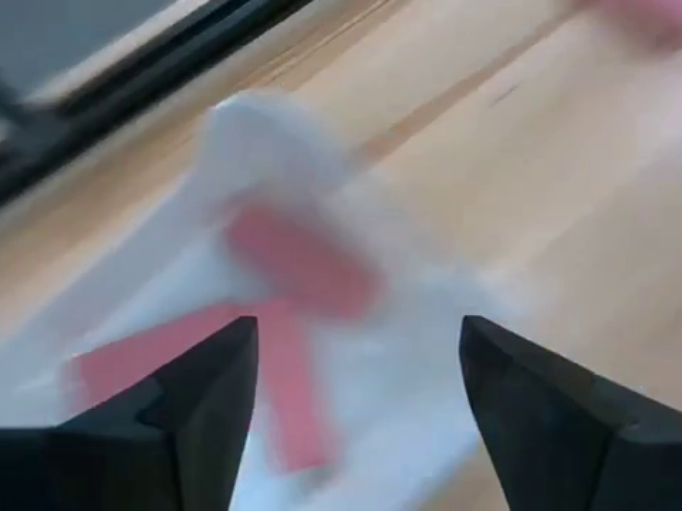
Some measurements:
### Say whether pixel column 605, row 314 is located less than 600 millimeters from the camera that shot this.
Yes

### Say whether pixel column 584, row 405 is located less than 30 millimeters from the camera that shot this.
No

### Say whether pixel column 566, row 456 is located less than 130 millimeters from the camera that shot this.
Yes

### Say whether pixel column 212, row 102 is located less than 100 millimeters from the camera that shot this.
No

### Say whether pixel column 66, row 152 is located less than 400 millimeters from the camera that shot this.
Yes

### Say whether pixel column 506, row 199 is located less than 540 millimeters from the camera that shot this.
Yes

